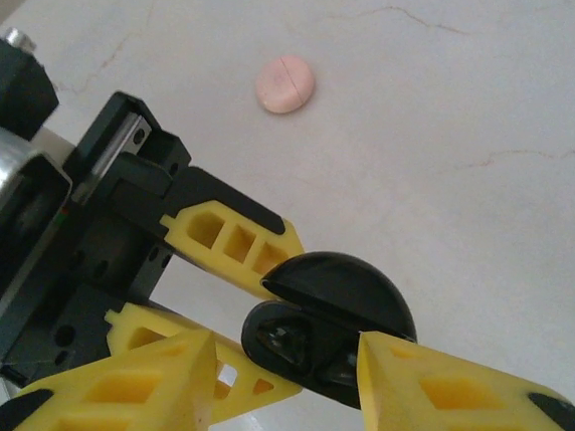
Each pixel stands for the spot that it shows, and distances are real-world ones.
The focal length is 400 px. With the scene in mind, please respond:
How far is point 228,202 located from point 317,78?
0.233m

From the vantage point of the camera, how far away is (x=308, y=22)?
348mm

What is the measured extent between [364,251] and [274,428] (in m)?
0.132

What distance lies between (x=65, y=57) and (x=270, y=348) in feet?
1.504

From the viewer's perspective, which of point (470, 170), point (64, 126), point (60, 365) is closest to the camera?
point (60, 365)

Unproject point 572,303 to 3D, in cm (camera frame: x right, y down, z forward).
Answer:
(16.8, 5.2, 23.4)

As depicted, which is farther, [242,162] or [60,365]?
[242,162]

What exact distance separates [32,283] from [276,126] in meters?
0.244

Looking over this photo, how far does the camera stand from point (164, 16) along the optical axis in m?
0.405

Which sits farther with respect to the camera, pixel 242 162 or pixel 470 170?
pixel 242 162

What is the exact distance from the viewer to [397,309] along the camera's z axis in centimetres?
11.1

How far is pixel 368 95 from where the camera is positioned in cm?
31.0

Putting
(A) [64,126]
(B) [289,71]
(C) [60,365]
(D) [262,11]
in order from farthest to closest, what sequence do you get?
1. (A) [64,126]
2. (D) [262,11]
3. (B) [289,71]
4. (C) [60,365]

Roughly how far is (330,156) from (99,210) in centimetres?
21.1

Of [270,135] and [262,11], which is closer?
[270,135]

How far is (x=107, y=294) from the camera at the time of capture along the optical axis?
4.52 inches

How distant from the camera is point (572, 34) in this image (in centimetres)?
27.7

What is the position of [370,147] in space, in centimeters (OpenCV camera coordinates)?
(6.3, -5.2, 29.8)

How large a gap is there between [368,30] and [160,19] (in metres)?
0.223

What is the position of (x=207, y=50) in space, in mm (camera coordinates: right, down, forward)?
(-77, -159, 374)

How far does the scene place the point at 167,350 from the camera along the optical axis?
79mm

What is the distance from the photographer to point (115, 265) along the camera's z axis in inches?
5.33

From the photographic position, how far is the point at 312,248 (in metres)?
0.289
